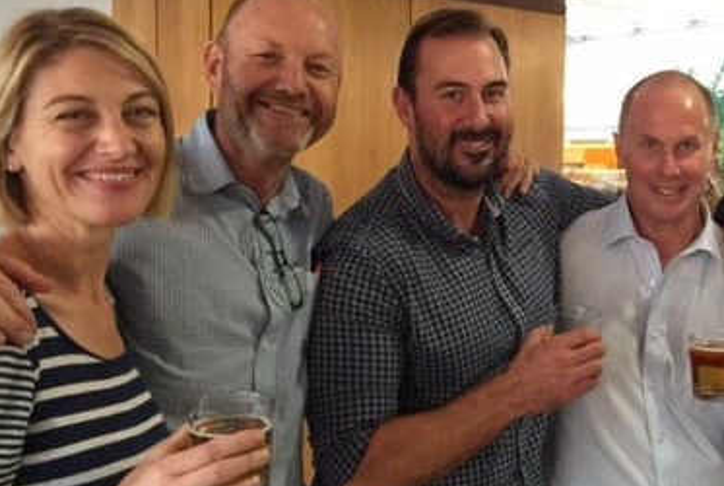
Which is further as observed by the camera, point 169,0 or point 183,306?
point 169,0

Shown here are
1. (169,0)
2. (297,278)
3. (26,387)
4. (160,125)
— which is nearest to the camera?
(26,387)

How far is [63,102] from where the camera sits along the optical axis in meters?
1.51

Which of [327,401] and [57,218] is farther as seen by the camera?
[327,401]

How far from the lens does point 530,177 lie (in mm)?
2318

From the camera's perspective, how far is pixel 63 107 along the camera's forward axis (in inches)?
59.3

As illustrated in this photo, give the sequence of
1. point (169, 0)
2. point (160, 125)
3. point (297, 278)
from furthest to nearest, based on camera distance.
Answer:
point (169, 0)
point (297, 278)
point (160, 125)

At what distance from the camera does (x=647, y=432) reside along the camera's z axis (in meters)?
2.07

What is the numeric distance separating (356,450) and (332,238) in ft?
1.41

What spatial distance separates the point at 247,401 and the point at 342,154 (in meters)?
3.52

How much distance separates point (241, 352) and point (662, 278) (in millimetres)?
900

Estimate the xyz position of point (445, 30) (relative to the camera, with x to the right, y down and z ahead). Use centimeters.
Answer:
(18, -45, 221)

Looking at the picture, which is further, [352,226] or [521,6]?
[521,6]

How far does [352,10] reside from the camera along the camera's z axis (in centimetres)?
483

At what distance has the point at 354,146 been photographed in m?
4.86

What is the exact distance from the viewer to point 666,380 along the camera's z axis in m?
2.08

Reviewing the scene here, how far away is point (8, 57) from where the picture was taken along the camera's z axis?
4.98 ft

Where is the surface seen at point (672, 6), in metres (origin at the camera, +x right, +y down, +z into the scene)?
(1.96, -1.49, 6.48)

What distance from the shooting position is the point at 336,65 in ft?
7.10

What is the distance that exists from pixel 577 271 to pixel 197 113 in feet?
9.15

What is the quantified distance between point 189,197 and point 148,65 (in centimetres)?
35

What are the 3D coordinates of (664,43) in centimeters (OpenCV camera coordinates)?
(228, -150, 771)

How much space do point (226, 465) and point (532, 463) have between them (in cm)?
104
